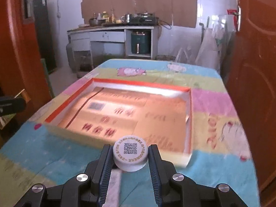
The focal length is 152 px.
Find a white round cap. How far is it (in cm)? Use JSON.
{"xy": [131, 156], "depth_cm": 11.4}
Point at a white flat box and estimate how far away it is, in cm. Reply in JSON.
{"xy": [111, 196], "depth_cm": 18.4}
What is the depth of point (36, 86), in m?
0.367
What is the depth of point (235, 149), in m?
0.246
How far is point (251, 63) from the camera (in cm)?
60.6
